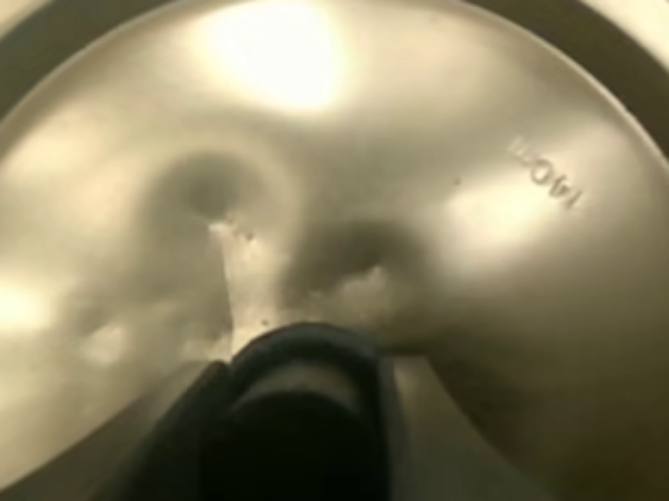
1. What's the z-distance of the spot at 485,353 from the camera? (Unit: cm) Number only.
14.3
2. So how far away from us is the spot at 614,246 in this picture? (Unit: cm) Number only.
13.9
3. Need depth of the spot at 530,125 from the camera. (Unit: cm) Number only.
13.9
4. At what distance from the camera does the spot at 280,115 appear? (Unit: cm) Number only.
14.2
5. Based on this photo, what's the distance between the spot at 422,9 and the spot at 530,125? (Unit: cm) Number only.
2.7
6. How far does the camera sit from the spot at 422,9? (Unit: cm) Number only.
13.8
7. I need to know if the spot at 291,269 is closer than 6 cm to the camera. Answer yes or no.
no
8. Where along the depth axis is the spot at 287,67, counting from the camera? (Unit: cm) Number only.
14.1
